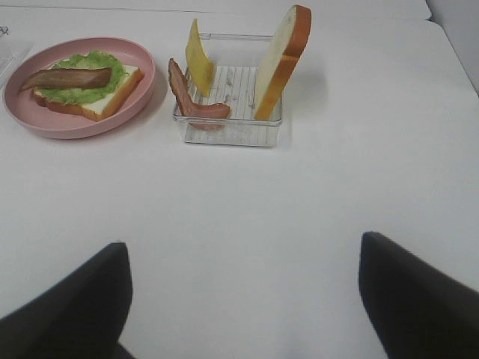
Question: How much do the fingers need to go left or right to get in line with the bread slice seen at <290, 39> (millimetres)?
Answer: Right 64 mm.

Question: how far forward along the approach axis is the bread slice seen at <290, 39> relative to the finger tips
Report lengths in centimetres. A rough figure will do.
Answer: Approximately 34 cm.

